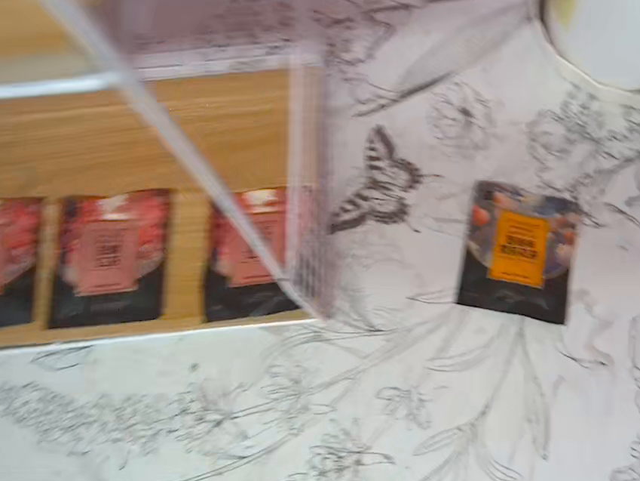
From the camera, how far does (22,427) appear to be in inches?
15.42

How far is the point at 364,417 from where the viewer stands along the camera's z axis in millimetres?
336

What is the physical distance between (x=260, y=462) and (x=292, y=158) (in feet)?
0.650

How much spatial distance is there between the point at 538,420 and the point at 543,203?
0.145 m

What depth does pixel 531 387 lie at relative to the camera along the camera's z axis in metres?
0.314

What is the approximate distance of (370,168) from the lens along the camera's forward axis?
15.57 inches

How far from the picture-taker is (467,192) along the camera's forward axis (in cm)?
37.0

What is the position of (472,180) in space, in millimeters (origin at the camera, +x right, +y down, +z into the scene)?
(117, -42, 372)

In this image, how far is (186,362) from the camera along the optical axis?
1.245 ft

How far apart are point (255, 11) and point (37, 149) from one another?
0.653ft

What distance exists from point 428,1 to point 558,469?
36.0cm

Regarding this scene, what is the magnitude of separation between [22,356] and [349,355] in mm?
230

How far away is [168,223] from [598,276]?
0.312 meters

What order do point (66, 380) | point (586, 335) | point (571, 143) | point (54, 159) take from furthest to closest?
point (54, 159)
point (66, 380)
point (571, 143)
point (586, 335)

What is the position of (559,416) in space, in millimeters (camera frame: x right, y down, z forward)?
(157, 108, 304)

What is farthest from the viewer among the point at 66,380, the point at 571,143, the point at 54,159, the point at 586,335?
the point at 54,159

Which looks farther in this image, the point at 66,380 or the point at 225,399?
the point at 66,380

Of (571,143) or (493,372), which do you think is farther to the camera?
(571,143)

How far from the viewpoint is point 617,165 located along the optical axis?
0.348m

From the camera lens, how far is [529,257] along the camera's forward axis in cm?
33.7

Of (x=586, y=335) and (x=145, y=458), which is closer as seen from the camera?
(x=586, y=335)

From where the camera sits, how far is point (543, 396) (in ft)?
1.020

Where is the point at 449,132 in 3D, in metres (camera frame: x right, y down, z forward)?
(0.104, -0.079, 0.390)
